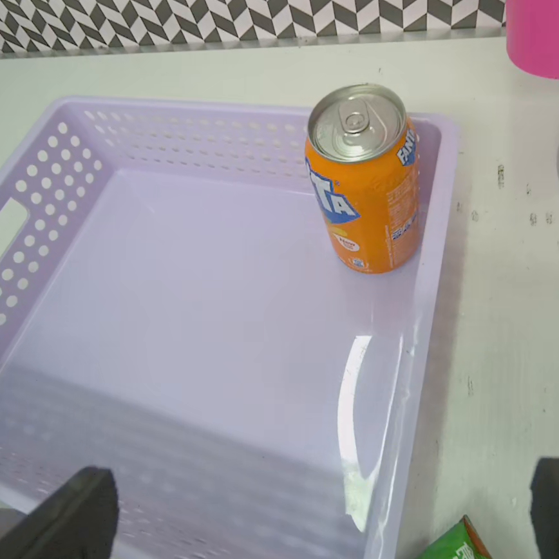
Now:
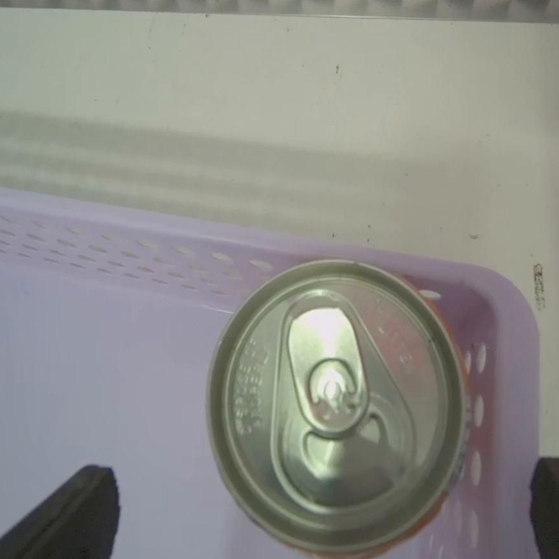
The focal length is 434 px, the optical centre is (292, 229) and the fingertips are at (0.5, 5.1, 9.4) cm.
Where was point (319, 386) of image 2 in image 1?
[349, 120]
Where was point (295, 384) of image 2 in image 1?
[341, 122]
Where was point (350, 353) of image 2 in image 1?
[363, 112]
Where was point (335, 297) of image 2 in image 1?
[358, 97]
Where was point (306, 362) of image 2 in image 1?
[345, 116]
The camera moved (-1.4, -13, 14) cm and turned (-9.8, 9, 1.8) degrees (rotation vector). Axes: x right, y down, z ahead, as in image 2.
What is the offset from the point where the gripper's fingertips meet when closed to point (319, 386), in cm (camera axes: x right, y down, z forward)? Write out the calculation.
Same point in image 1: (349, 120)
Lens distortion: small, but non-square pixels can throw off triangulation
Depth ≈ 9.4 cm
Right of the camera ≈ 0.6 cm
Down from the camera ≈ 3.2 cm
From the fingertips = (right, down, depth) - fingertips = (0.6, 3.2, 9.4) - (0.5, 5.1, 9.4) = (0.1, -1.9, 0.0) cm
If I closed now, would that point be between the fingertips? maybe
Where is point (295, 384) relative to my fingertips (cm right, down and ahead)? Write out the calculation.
Same point in image 1: (341, 122)
Lens distortion: small, but non-square pixels can throw off triangulation
Depth ≈ 9.4 cm
Right of the camera ≈ 0.1 cm
Down from the camera ≈ 3.1 cm
From the fingertips = (right, down, depth) - fingertips = (0.1, 3.1, 9.4) - (0.5, 5.1, 9.4) = (-0.4, -2.0, 0.0) cm
If I closed now, would that point be between the fingertips? maybe
